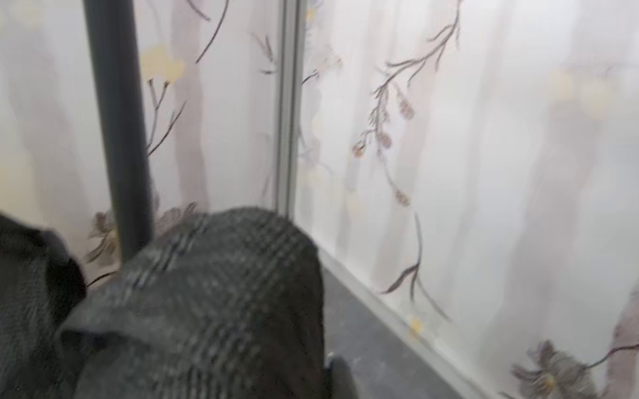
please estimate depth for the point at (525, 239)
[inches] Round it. 23 inches
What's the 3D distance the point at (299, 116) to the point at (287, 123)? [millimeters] 25 millimeters
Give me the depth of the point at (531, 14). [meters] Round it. 0.48 meters
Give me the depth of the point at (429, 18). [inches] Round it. 23 inches
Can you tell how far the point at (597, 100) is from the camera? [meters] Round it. 0.46 meters
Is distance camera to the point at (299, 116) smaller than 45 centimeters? no
